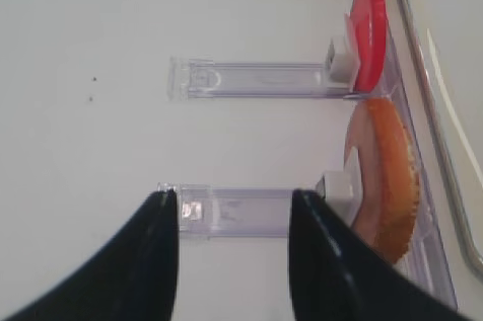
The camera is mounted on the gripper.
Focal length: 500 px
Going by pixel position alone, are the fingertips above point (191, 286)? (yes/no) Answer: Yes.
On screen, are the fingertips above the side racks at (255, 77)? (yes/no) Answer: No.
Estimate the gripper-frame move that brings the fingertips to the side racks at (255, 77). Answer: 2.2 cm to the right / 6.3 cm down / 27.7 cm forward.
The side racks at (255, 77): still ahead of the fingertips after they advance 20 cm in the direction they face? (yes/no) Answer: Yes.
